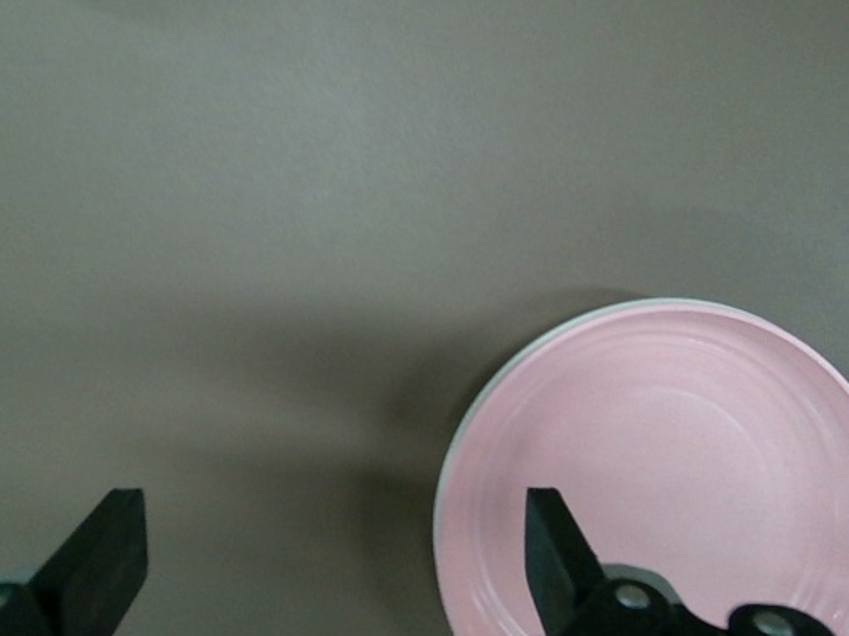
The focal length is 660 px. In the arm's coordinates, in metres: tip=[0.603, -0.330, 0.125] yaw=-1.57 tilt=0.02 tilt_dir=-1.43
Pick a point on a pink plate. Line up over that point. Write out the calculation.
Pink plate: pixel (711, 451)
Going straight down, the gripper lands at: (348, 370)
Offset right in the picture ≈ 0.163 m
Offset up in the picture ≈ -0.040 m
Picture right, in the arm's axes = (cos(yaw), sin(yaw)) = (cos(-1.57), sin(-1.57)) = (0.001, -1.000)
Picture up, in the arm's axes = (-sin(yaw), cos(yaw)) = (1.000, 0.001)
Move = offset right × picture right + offset up × picture up = 0.163 × (0.001, -1.000) + (-0.040) × (1.000, 0.001) = (-0.040, -0.163) m
New position = tip + move = (0.603, -0.330) + (-0.040, -0.163) = (0.563, -0.493) m
Distance to move = √((-0.040)² + (-0.163)²) = 0.168 m
Lined up already (within 0.02 m)? 0.168 ≥ 0.02, so no
